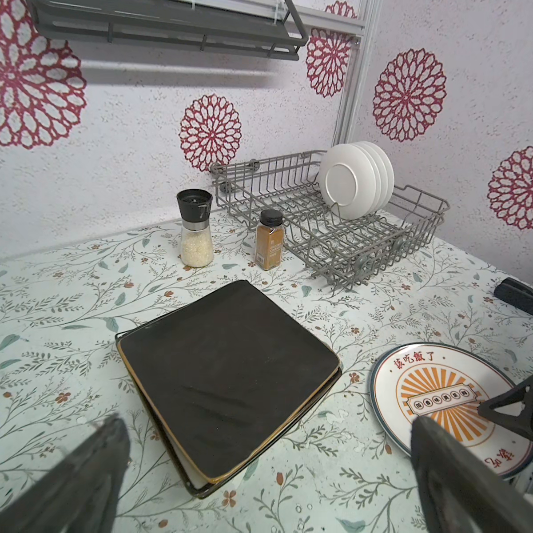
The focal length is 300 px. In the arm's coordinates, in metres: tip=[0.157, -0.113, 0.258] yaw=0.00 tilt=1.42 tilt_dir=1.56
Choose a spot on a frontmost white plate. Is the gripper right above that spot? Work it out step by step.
Frontmost white plate: at (427, 380)
Going straight down, the gripper lands: below the image
Offset right in the image ≈ 0.243 m
Offset up in the image ≈ 0.203 m
Image right, in the arm's axes = (cos(yaw), sin(yaw)) = (cos(0.00), sin(0.00)) = (1.000, 0.000)
Image up, in the arm's axes = (-sin(yaw), cos(yaw)) = (0.000, 1.000)
Move = offset right * image right + offset up * image up = 0.243 * (1.000, 0.000) + 0.203 * (0.000, 1.000) = (0.243, 0.203) m
Goal = tip + move = (0.157, -0.113) + (0.243, 0.203) = (0.400, 0.090) m
Distance to move = sqrt(0.243^2 + 0.203^2) = 0.317 m
Lined up (within 0.02 m)? 0.317 >= 0.02, so no
